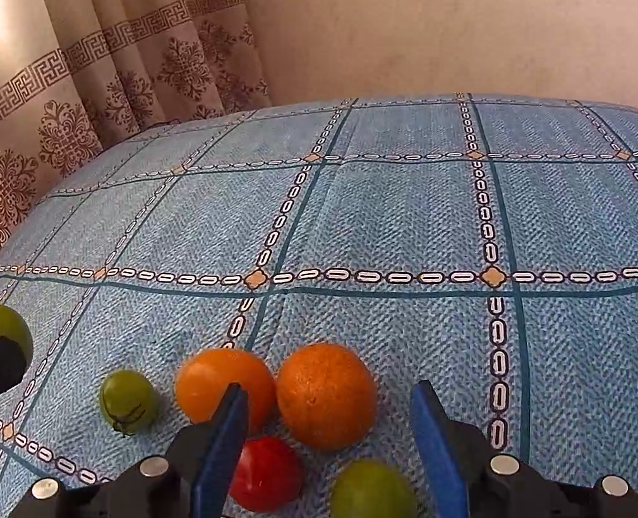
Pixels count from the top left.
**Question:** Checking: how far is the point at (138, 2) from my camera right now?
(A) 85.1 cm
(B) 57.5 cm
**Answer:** B

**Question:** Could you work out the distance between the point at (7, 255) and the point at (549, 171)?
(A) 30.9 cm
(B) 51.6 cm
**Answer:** B

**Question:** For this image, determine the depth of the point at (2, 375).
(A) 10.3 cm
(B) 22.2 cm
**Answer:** A

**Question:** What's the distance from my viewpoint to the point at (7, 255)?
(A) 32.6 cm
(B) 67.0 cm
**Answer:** A

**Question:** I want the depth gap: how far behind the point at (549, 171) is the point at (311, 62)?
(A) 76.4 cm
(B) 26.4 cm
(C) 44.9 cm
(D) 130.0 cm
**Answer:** A

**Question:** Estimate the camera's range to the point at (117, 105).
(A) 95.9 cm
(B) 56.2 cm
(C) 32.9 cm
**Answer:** B

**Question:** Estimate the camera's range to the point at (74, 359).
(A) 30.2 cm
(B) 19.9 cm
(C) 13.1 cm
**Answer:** B

